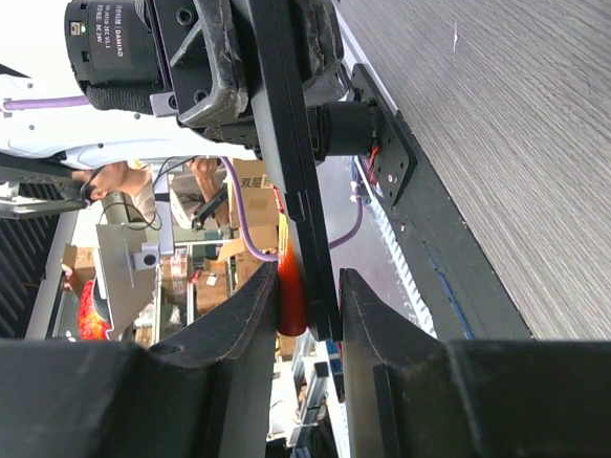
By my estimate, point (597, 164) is 20.6 centimeters from the camera.
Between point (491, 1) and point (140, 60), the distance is 23.4 centimeters.
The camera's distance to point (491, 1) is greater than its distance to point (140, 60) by 5.1 centimeters.
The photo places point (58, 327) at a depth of 370.2 centimeters.
